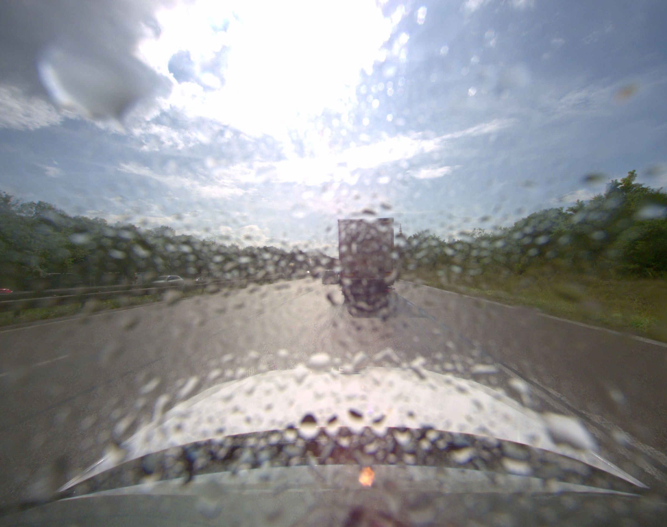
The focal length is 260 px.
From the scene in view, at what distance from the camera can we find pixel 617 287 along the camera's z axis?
40.6ft

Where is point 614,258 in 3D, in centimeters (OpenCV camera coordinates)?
(1526, -28, 1384)

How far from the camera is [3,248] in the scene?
31.3 m

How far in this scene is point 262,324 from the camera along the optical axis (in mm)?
7459

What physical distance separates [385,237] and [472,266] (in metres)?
25.2

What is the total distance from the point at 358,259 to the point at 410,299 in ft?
9.60

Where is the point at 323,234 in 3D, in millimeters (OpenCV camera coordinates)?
(-429, -1339, 12437)

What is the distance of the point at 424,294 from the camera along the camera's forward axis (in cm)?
1487

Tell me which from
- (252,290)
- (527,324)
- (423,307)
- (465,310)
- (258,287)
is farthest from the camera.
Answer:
(258,287)

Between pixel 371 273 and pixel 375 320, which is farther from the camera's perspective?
pixel 371 273

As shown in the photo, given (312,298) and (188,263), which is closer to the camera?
(312,298)

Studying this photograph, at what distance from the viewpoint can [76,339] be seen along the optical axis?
6.30 meters

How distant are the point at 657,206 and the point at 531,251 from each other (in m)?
8.53

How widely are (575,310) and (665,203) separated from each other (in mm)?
13530

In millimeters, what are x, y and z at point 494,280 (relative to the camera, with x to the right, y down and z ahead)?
(14545, 1537, 23275)

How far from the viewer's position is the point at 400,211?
11.7 metres

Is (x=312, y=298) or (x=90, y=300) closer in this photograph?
(x=90, y=300)

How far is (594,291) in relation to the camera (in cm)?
1313

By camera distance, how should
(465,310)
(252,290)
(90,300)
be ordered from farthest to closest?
(252,290) → (90,300) → (465,310)

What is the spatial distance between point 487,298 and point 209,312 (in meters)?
12.4

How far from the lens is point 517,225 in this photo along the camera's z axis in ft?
80.3

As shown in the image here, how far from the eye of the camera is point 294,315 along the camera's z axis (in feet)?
29.1

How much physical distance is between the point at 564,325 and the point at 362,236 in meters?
7.75
